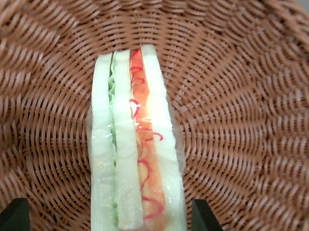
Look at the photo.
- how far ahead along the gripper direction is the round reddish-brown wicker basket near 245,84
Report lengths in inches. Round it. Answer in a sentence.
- The axial distance from the jaws to the round reddish-brown wicker basket near 245,84 is 4 in.
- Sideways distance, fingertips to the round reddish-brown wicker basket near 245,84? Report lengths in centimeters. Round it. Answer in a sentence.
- The left/right gap between the gripper fingers and the round reddish-brown wicker basket near 245,84 measures 11 cm to the right.
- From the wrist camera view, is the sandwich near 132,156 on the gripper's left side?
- no
